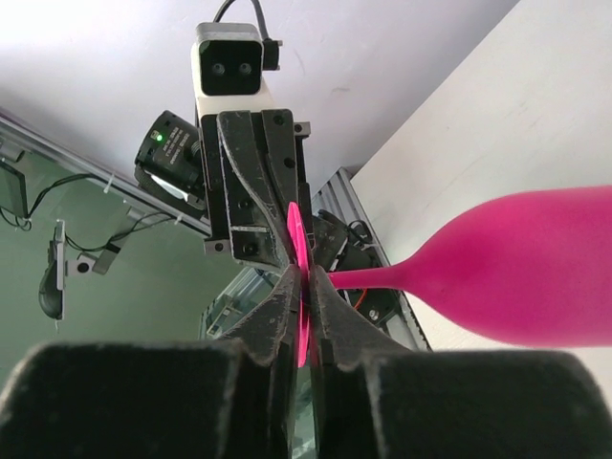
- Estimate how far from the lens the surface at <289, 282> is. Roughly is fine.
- 121 millimetres.
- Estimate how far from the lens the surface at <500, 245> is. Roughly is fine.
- 181 millimetres.
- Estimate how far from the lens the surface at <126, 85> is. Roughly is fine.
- 659 millimetres.
